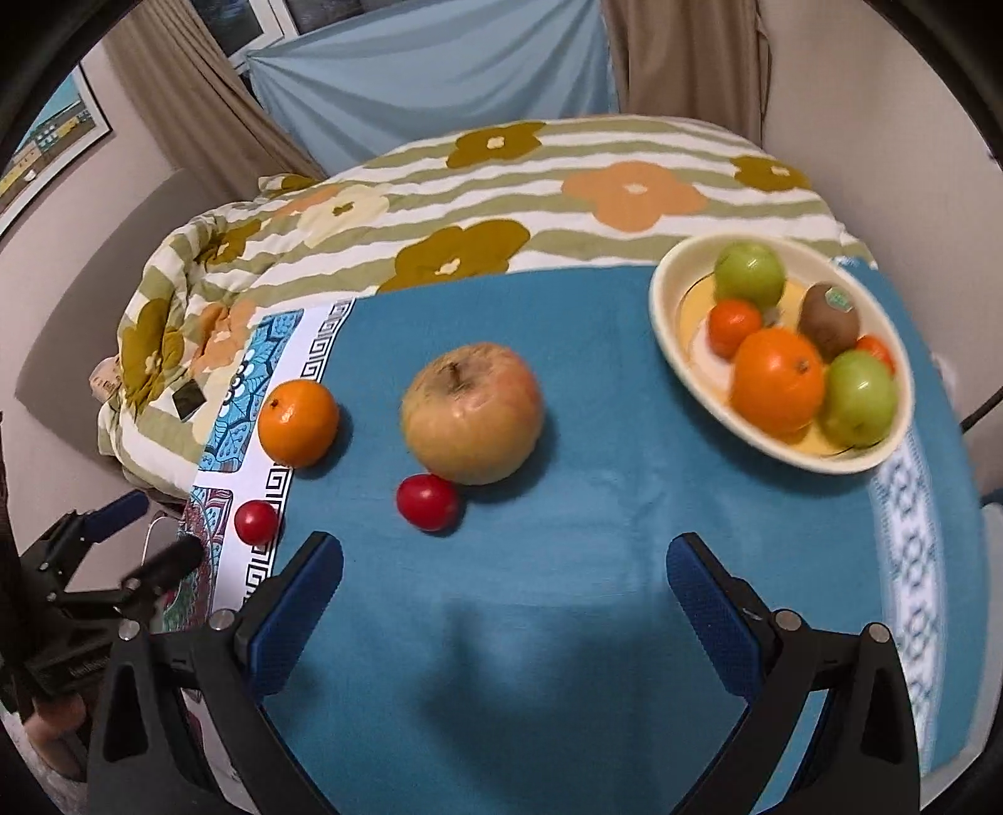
[INFO] the yellowish apple distance from viewpoint (centimetres): 16.8
[INFO] the cream bowl distance from viewpoint (centimetres): 14.4
[INFO] the yellowish apple physical width (centimetres): 6.9
